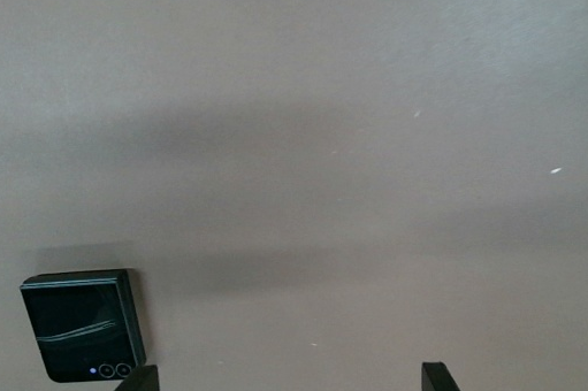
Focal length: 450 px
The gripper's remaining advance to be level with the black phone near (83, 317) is 5.8 in.
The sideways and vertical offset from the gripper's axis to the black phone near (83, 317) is 6.1 in to the left and 1.3 in down.
